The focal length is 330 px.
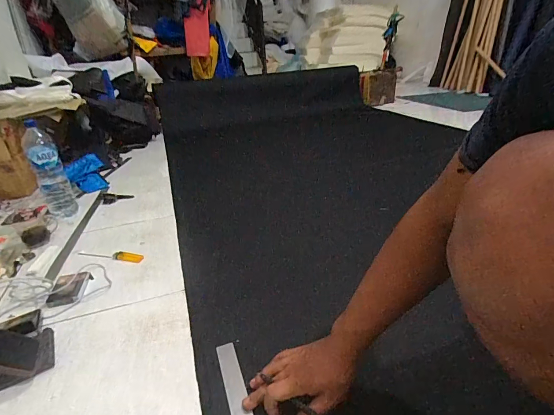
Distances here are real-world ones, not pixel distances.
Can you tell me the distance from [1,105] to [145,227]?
0.865 m

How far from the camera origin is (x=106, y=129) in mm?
1769

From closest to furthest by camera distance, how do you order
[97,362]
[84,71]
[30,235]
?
[97,362], [30,235], [84,71]

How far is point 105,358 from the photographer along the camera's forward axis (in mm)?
568

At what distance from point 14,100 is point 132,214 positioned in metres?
0.775

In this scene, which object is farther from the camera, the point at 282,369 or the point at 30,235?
the point at 30,235

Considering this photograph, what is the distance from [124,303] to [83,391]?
20.4 centimetres

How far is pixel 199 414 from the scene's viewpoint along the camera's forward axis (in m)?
0.473

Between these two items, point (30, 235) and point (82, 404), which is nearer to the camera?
point (82, 404)

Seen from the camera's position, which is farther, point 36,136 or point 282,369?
point 36,136

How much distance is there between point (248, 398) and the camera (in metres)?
0.479

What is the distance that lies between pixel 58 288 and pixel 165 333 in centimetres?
28.9

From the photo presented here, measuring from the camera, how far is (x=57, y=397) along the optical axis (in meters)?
0.510

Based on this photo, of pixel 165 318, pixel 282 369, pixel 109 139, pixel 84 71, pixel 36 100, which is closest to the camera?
pixel 282 369

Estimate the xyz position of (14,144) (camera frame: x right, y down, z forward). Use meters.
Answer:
(-0.960, -0.231, 1.209)

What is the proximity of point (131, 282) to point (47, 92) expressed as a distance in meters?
1.203

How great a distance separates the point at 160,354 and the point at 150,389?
0.063 meters

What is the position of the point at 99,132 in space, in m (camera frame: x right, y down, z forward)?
(-0.936, -0.395, 1.743)

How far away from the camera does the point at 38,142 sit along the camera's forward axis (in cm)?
97.6

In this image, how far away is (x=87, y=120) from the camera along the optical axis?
5.541 feet

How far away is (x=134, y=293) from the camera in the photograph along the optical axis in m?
0.724

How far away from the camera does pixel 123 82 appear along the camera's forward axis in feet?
7.180

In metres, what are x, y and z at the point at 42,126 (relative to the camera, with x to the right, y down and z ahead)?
(-1.008, -0.350, 1.426)
